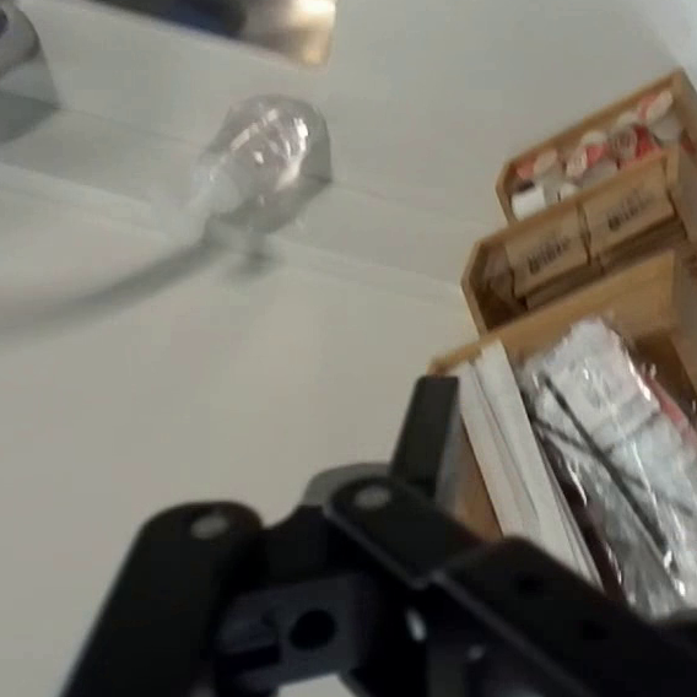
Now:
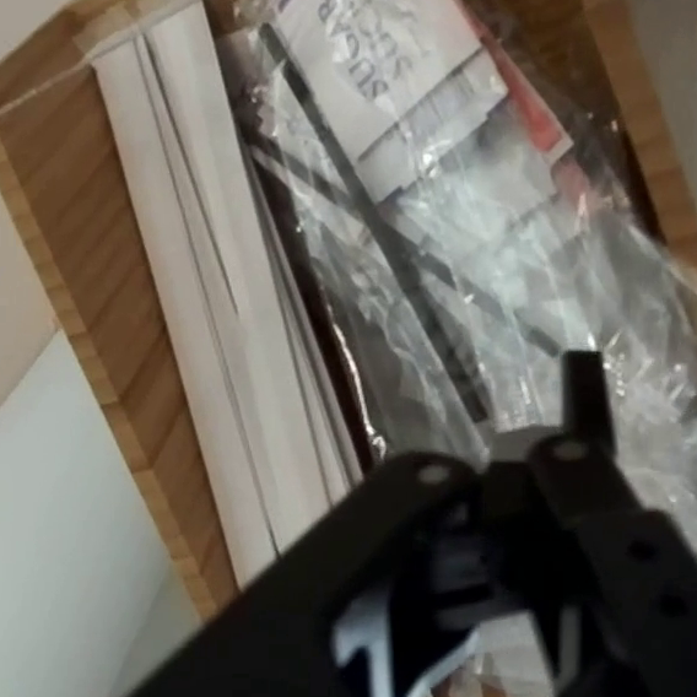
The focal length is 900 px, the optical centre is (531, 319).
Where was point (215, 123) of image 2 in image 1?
[516, 413]
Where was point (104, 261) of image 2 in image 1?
[468, 482]
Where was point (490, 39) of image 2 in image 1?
[647, 379]
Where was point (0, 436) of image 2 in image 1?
hidden
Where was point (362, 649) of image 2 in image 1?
on the gripper
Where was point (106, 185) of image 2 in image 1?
[462, 444]
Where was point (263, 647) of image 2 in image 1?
on the gripper
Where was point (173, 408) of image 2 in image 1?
hidden
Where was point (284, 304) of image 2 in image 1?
[555, 497]
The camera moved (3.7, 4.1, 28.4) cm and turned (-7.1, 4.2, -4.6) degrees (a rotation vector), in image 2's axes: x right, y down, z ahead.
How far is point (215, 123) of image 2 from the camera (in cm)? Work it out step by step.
In image 1: (516, 413)
Lens distortion: small
Without the rotation = (516, 413) rotated by (7.1, -4.2, 4.6) degrees = (447, 297)
Disparity in x = 447 - 215 = 232 px
Pixels from centre = 447 - 531 = -84 px
Depth = (focal length · move right - pixels from centre · move ahead) / disparity = (900 · 3.7 - (-84) · 28.4) / 232 = (3330 - (-2385.6)) / 232 = 5715.6 / 232 = 24.6 cm
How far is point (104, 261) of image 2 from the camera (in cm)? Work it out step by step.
In image 1: (468, 482)
Lens distortion: small
Without the rotation = (468, 482) rotated by (7.1, -4.2, 4.6) degrees = (394, 362)
Disparity in x = 394 - 104 = 290 px
Pixels from centre = 394 - 531 = -137 px
Depth = (focal length · move right - pixels from centre · move ahead) / disparity = (900 · 3.7 - (-137) · 28.4) / 290 = (3330 - (-3890.8)) / 290 = 7220.8 / 290 = 24.9 cm
